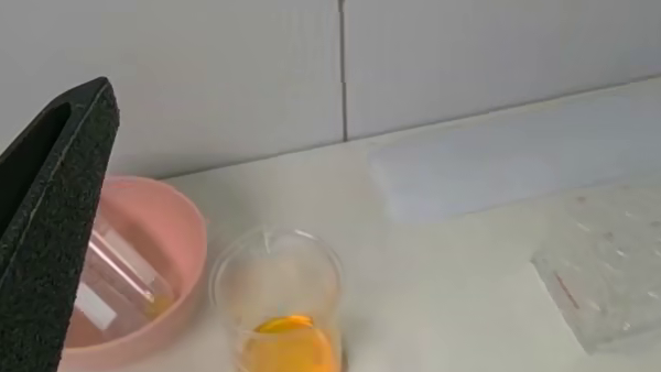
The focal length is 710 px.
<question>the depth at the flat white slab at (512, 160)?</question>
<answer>63.3 centimeters.</answer>
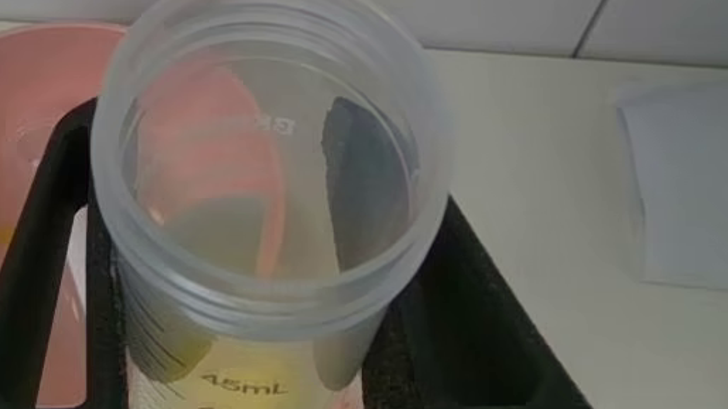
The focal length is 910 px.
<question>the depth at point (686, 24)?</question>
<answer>43.9 centimeters.</answer>
